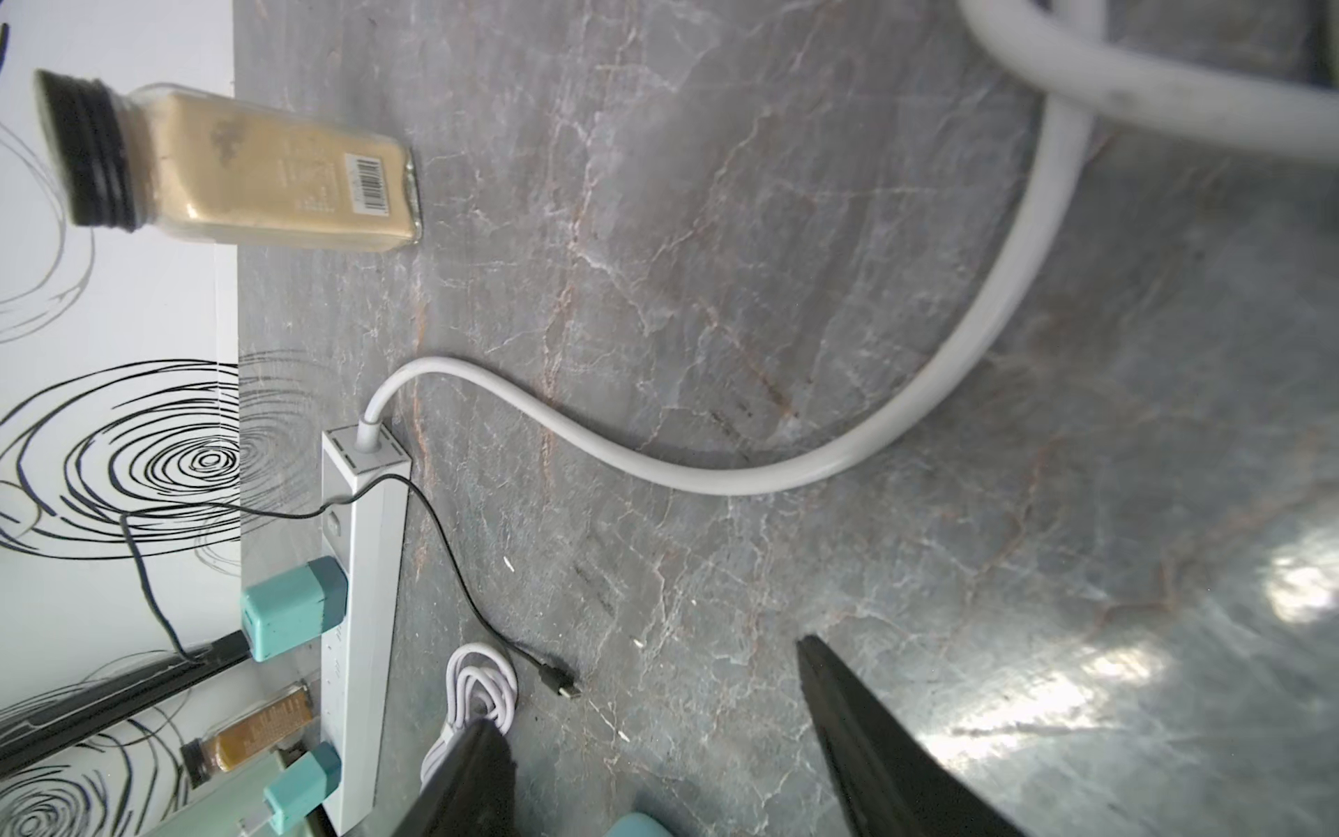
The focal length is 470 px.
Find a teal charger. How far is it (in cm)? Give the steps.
Location: (295, 605)
Edges: (281, 574), (309, 640)
Apparent size = √((309 - 281)² + (640 - 574)²) = 72 px
Actual size ≈ 4.6 cm
Distance = focal length × actual size / apparent size = 470 × 4.6 / 72 = 30.0 cm
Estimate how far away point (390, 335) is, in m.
0.28
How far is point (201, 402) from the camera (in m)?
0.56
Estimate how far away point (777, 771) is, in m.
0.17
